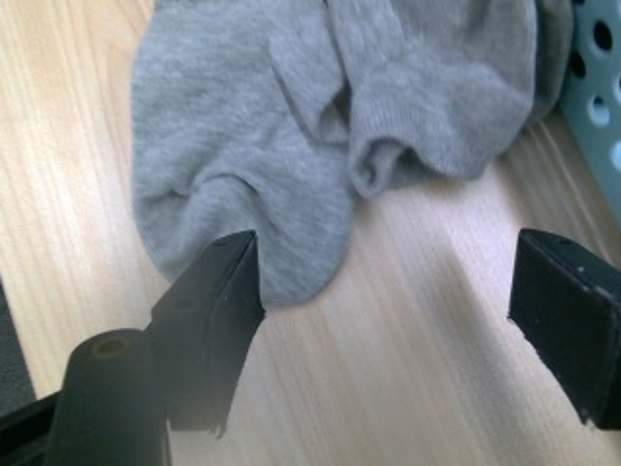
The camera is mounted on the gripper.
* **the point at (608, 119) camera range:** 0.114 m.
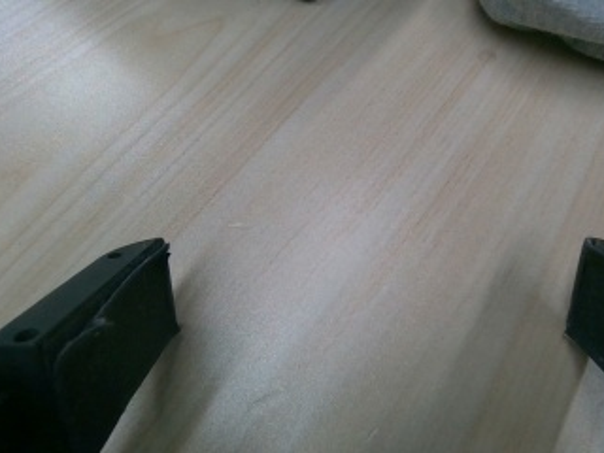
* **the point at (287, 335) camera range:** 0.096 m.
